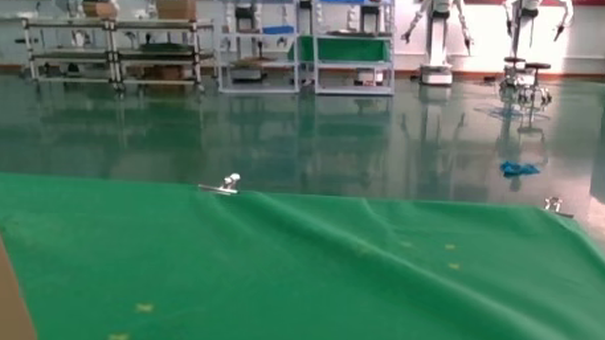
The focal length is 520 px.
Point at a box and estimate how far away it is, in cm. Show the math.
Position in the image: (170, 7)
Opposite edges: (156, 9), (195, 9)
Size in the image = 195 − 156 = 39 px
Actual size ≈ 35.0 cm
Depth = focal length × actual size / size in the image = 520 × 35.0 / 39 = 466.7 cm
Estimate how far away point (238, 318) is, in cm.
51.7
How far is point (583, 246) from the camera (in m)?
0.693
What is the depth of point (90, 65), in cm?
507.2
